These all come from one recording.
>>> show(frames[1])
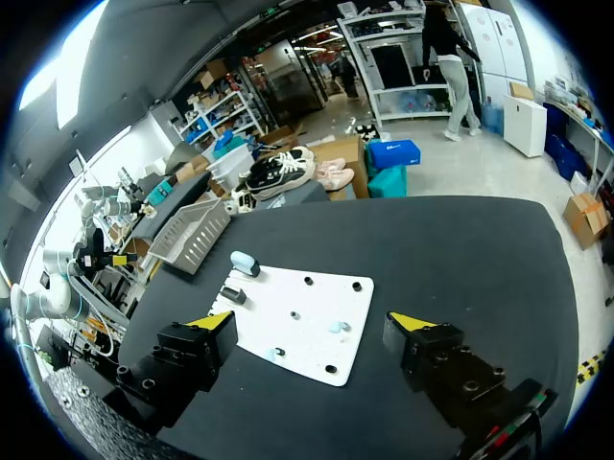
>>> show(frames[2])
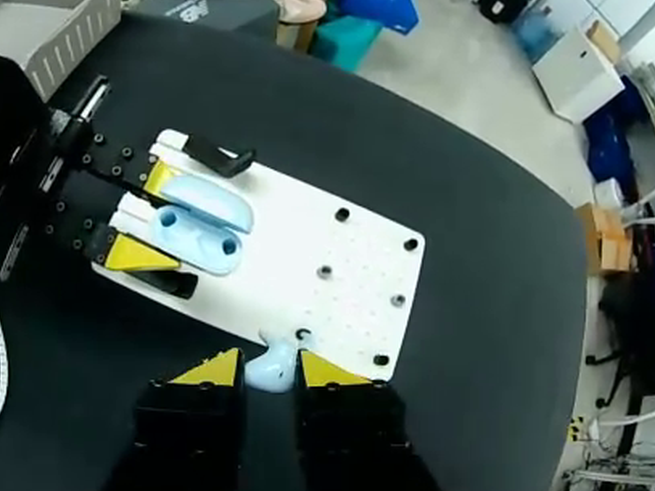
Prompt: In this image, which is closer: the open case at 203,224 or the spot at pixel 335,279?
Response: The open case at 203,224

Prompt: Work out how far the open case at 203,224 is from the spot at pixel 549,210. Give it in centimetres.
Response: Approx. 54 centimeters

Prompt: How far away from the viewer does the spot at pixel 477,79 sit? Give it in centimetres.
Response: Approx. 178 centimeters

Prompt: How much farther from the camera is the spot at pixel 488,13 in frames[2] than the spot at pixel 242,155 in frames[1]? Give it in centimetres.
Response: 39 centimeters

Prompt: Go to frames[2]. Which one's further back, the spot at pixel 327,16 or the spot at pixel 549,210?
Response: The spot at pixel 327,16

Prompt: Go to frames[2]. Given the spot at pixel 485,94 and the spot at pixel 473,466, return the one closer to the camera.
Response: The spot at pixel 473,466

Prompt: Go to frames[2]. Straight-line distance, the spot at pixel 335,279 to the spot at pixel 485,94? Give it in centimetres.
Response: Approx. 197 centimeters

